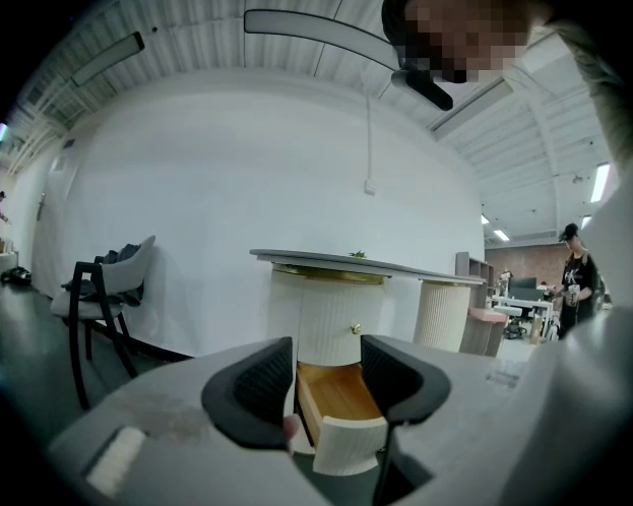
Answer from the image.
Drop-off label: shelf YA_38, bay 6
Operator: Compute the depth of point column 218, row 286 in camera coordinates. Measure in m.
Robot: 0.743 m.
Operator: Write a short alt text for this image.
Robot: Fisheye view from a gripper facing a pale ribbed cabinet with an open drawer against a white wall.
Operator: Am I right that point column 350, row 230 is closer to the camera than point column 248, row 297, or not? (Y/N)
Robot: N.
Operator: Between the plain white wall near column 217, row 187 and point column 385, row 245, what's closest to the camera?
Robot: The plain white wall near column 217, row 187.
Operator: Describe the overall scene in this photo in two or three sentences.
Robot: A wide, fisheye view shows a large indoor space with a white wall and a white corrugated ceiling, seen past two dark gripper fingers. In the middle is a pale, ribbed piece of furniture with a grey top and an open wooden drawer, with a chair holding dark fabric to the left. A person in dark clothes and a cap stands on the right, and another person with a pixelated face leans in at the top.
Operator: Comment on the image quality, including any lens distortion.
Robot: The image has strong fisheye distortion with dark corners, and one face is pixelated.
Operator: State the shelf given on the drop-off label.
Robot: Shelf YA_38
